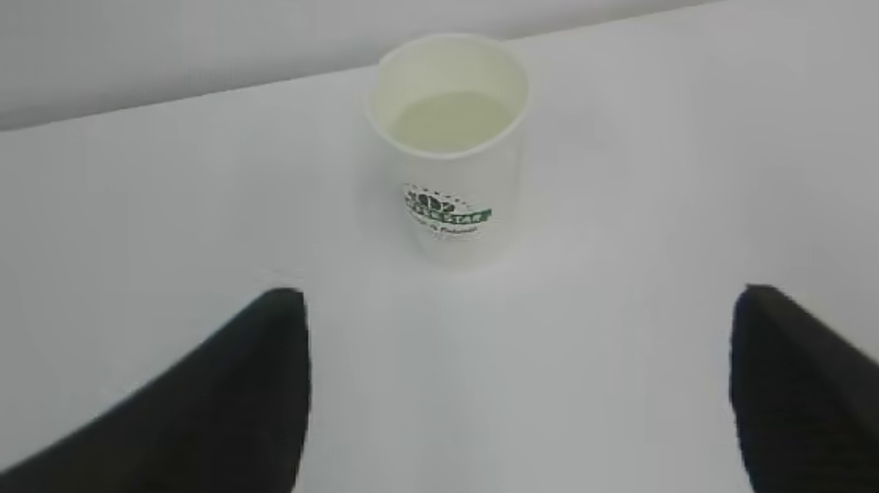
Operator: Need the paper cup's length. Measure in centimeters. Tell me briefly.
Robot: close to 12.7cm
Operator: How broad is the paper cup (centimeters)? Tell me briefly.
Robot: Best guess: 6.3cm.
